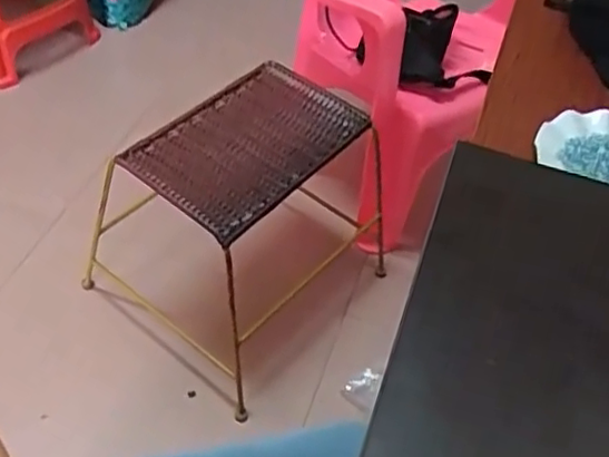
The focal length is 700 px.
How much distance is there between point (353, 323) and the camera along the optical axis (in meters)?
1.286

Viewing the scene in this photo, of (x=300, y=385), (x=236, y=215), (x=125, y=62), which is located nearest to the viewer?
(x=236, y=215)

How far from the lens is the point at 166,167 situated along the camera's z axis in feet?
3.261

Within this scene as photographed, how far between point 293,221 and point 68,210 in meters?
0.690

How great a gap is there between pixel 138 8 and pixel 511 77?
0.997 metres

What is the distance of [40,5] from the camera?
167.7 centimetres

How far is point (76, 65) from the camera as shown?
1682mm

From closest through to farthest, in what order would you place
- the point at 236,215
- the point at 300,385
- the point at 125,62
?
the point at 236,215, the point at 300,385, the point at 125,62

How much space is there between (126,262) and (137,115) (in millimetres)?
421

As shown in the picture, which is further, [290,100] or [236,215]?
[290,100]

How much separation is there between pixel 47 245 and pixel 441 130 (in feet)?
3.560

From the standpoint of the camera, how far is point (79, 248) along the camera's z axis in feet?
5.678

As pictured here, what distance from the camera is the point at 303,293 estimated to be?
4.258ft

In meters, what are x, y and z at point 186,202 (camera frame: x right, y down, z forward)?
(-0.159, -0.035, 0.941)

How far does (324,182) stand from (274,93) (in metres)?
0.360

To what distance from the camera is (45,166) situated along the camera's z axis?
5.715 feet

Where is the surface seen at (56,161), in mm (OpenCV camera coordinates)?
(-621, -168, 1742)

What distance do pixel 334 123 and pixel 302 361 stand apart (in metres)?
0.470

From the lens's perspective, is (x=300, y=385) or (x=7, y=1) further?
(x=7, y=1)

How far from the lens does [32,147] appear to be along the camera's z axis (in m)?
1.753

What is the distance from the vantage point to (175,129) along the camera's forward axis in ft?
3.424

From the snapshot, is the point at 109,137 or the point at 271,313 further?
the point at 109,137

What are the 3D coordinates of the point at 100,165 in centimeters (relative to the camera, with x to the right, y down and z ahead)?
(-49.7, -15.3, 169.9)
